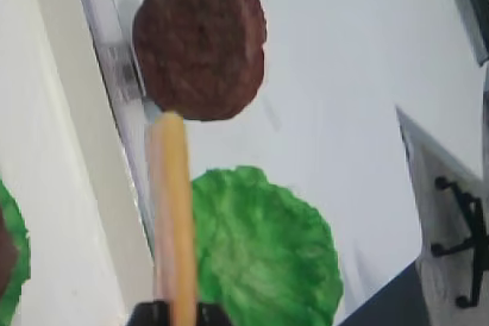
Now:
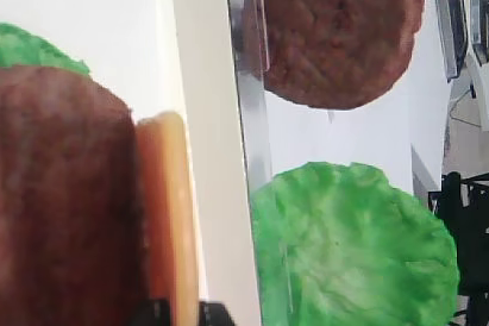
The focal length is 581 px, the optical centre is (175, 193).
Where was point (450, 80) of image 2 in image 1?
[483, 63]
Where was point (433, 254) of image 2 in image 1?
[313, 239]
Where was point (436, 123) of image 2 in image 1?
[466, 109]
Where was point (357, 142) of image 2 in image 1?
[318, 142]
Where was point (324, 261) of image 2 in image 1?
[233, 258]
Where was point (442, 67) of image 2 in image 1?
[469, 50]
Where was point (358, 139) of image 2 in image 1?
[320, 140]
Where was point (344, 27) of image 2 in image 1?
[206, 49]
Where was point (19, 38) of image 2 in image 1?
out of view
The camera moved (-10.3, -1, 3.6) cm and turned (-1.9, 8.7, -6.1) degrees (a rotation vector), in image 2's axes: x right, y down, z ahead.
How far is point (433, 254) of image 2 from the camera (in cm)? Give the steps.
In image 1: (313, 239)
Lens distortion: small
With the camera's turn undone = (313, 239) rotated by (1.9, -8.7, 6.1) degrees = (218, 228)
Disparity in x = 218 - 433 = -215 px
Pixels from centre = 218 - 175 = 43 px
Depth = (focal length * move right - pixels from centre * move ahead) / disparity = (581 * (-10.3) - 43 * 3.6) / (-215) = (-5984.3 - 154.8) / (-215) = -6139.1 / (-215) = 28.6 cm
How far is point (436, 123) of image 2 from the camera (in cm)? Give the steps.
In image 1: (466, 109)
Lens distortion: small
With the camera's turn undone = (466, 109) rotated by (1.9, -8.7, 6.1) degrees = (371, 120)
Disparity in x = 371 - 436 = -65 px
Pixels from centre = 371 - 175 = 196 px
Depth = (focal length * move right - pixels from centre * move ahead) / disparity = (581 * (-10.3) - 196 * 3.6) / (-65) = (-5984.3 - 705.6) / (-65) = -6689.9 / (-65) = 102.9 cm
